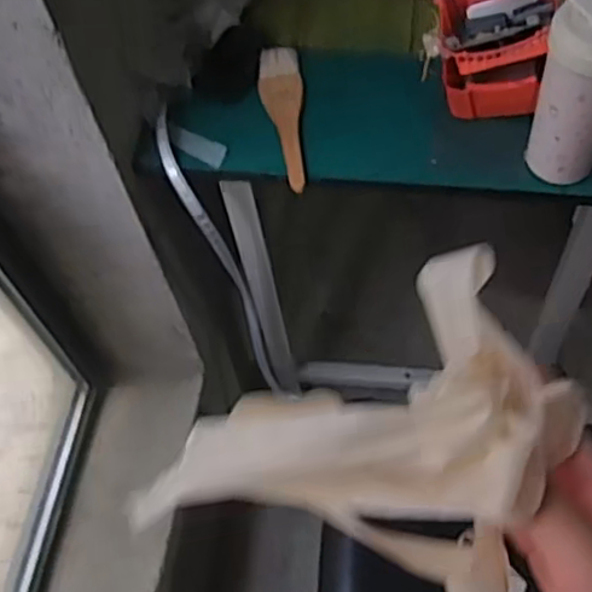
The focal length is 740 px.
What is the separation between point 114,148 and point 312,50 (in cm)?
27.3

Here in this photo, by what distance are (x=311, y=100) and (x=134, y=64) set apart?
7.47 inches

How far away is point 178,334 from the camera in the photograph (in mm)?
1062

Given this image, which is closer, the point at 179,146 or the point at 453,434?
the point at 453,434

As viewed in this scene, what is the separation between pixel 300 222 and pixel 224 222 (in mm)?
676

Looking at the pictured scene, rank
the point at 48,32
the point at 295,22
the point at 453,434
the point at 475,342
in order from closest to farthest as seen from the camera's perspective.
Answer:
1. the point at 453,434
2. the point at 475,342
3. the point at 48,32
4. the point at 295,22

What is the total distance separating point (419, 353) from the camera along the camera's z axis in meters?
1.56

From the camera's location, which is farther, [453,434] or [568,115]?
[568,115]

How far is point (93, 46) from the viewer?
0.71 metres

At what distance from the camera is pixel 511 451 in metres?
0.22

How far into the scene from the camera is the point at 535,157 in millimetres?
739

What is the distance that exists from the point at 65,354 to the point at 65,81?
1.482 feet

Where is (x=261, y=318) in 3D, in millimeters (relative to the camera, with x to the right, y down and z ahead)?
(-48, 34, 1132)

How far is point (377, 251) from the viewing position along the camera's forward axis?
1.58m

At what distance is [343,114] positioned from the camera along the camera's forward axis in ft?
2.74

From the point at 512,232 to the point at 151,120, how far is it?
793mm

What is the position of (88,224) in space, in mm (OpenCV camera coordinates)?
(-227, -80, 873)

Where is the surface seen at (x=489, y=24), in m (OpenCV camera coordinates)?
(0.203, -0.282, 0.760)

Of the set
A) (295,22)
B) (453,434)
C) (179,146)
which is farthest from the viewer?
(295,22)

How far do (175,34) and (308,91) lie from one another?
0.17m

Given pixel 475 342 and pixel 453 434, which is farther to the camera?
pixel 475 342

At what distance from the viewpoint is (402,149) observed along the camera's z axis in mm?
791

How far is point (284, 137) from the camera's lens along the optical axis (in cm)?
81.2
